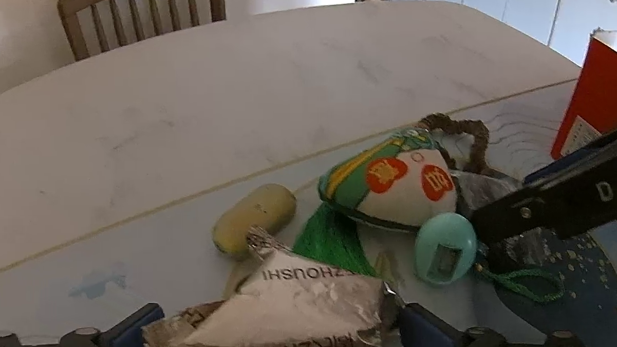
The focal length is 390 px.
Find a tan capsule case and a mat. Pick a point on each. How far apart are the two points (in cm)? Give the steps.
Tan capsule case: pixel (254, 220), depth ~ 19.3 cm
Mat: pixel (30, 285), depth ~ 18.7 cm
Difference across the image ~ 13.7 cm
Depth difference = 19.3 - 18.7 = 0.6 cm
Straight-line distance = sqrt(difference across the image**2 + depth difference**2) = sqrt(13.7**2 + 0.6**2) = 13.7 cm
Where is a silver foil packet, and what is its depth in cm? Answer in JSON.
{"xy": [287, 326], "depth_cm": 12.1}
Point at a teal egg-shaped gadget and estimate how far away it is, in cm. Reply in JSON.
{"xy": [444, 251], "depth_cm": 16.2}
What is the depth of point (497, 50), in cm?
38.6
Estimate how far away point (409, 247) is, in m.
0.196
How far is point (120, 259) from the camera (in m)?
0.198
